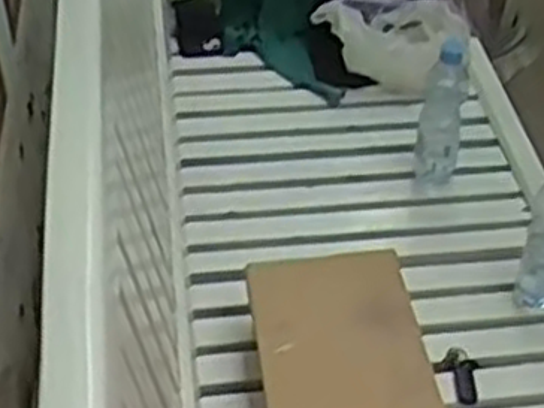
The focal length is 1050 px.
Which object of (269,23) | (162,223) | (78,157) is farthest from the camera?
(269,23)

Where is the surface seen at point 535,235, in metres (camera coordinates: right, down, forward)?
(0.385, 0.045, 1.509)

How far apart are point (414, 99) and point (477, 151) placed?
14.6cm

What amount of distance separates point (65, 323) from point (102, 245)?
10.2cm

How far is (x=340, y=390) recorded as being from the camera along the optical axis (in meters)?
1.191

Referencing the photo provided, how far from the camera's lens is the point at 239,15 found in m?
2.080

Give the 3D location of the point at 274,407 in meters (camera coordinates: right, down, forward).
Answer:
(0.002, 0.233, 1.198)

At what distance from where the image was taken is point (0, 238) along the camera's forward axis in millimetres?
1440

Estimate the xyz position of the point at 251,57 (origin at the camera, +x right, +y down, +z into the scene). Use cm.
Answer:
(-3.8, -28.3, 205.1)

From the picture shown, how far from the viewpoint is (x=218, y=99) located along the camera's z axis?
2.072m

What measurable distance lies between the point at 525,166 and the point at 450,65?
0.824 ft

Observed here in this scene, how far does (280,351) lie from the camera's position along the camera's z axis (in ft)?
4.081

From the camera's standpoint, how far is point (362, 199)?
72.87 inches

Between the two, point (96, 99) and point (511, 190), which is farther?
point (511, 190)

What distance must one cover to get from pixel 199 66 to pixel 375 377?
1.057 metres

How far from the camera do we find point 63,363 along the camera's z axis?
748 millimetres

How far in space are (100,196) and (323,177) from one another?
1.027 metres

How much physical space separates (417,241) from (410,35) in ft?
1.743

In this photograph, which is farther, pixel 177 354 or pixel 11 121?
pixel 11 121

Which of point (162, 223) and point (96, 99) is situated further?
point (162, 223)

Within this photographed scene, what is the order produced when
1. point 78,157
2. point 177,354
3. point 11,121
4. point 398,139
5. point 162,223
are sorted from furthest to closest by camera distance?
point 398,139 → point 11,121 → point 162,223 → point 177,354 → point 78,157

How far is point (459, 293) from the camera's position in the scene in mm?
1614

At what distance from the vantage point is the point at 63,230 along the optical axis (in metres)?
0.868
